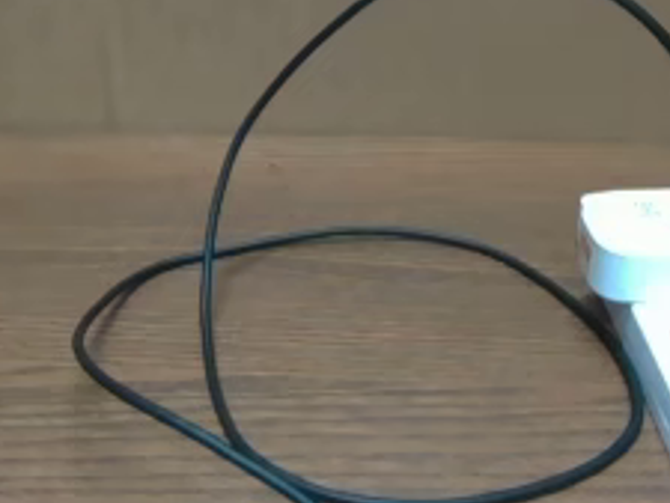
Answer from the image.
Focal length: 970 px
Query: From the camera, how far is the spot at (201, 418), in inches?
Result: Approx. 15.3 inches
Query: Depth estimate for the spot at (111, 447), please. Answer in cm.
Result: Approx. 37.2 centimeters
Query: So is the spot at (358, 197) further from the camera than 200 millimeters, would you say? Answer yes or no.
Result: Yes
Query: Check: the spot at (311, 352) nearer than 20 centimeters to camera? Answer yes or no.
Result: No
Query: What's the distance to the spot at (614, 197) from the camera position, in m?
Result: Approx. 0.450 meters
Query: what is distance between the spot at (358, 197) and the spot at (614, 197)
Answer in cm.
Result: Approx. 15.5 centimeters
